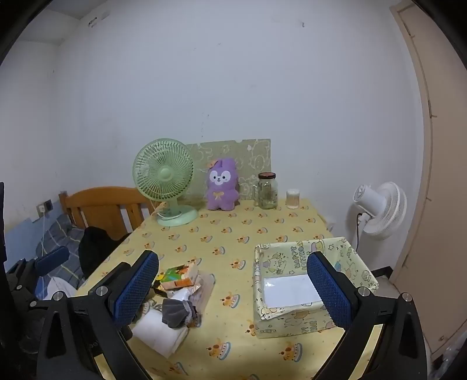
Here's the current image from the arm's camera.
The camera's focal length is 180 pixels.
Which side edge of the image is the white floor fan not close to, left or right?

Left

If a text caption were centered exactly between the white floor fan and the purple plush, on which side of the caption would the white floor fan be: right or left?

Right

